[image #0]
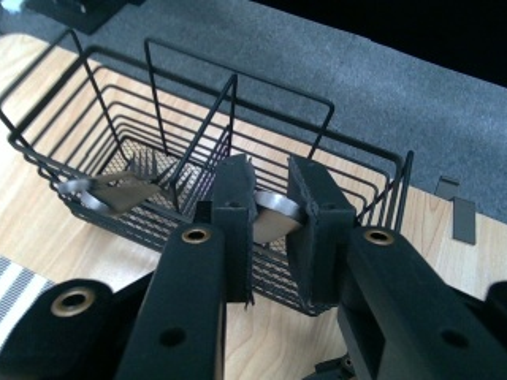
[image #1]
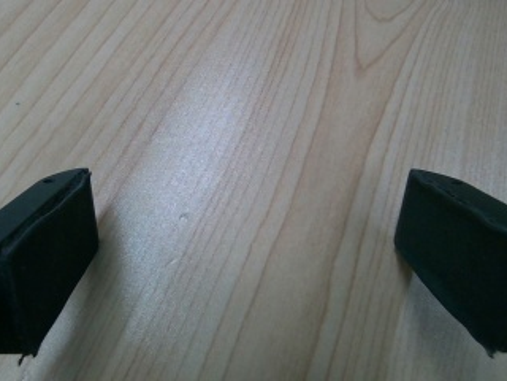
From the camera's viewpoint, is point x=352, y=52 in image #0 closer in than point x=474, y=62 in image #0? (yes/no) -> no
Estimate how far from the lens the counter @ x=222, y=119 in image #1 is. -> 116 mm
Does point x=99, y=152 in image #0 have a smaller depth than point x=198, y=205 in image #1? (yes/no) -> no
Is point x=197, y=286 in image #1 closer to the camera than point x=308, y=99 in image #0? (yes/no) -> yes
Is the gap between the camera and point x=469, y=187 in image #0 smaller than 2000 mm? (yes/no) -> yes
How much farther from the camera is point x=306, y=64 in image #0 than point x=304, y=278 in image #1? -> 1207 mm
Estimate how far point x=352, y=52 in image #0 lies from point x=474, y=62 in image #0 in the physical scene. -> 425 mm
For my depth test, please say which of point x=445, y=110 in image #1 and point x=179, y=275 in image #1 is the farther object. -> point x=445, y=110 in image #1
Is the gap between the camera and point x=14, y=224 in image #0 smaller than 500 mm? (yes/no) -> yes
